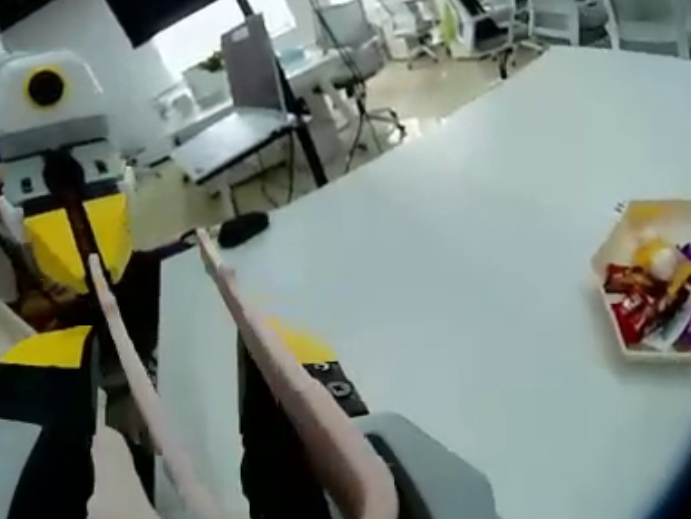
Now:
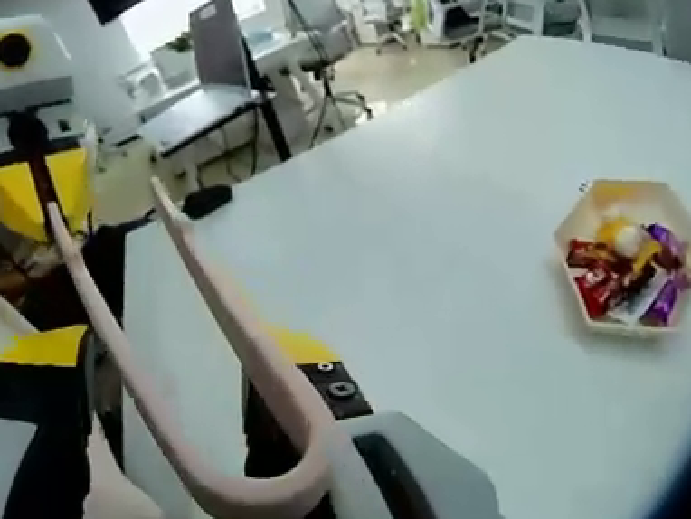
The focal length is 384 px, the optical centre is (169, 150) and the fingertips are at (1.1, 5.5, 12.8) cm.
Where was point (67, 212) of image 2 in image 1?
[109, 264]
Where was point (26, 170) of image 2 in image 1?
[63, 218]
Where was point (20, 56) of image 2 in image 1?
[53, 95]
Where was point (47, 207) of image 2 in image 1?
[88, 259]
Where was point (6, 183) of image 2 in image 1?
[42, 232]
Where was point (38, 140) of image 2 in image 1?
[75, 181]
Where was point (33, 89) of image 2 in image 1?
[67, 127]
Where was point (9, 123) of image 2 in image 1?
[44, 164]
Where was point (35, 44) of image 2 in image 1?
[67, 81]
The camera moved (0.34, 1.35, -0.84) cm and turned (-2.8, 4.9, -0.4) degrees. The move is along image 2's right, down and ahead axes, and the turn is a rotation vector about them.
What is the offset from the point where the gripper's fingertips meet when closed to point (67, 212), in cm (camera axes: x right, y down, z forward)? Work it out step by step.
Same point in image 1: (109, 264)
Lens distortion: too large to triangulate
Depth ≈ 14.9 cm
Right of the camera ≈ -4.1 cm
Down from the camera ≈ 2.5 cm
From the fingertips = (right, down, depth) - fingertips = (-4.1, 2.5, 14.9) - (1.1, 5.5, 12.8) = (-5.2, -3.0, 2.1) cm
Between the fingers? no
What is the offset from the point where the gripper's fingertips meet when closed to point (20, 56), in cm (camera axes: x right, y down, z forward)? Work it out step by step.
Same point in image 1: (53, 95)
Lens distortion: too large to triangulate
Depth ≈ 23.3 cm
Right of the camera ≈ -9.8 cm
Down from the camera ≈ -6.2 cm
From the fingertips = (right, down, depth) - fingertips = (-9.8, -6.2, 23.3) - (1.1, 5.5, 12.8) = (-10.9, -11.7, 10.5) cm
Between the fingers? no
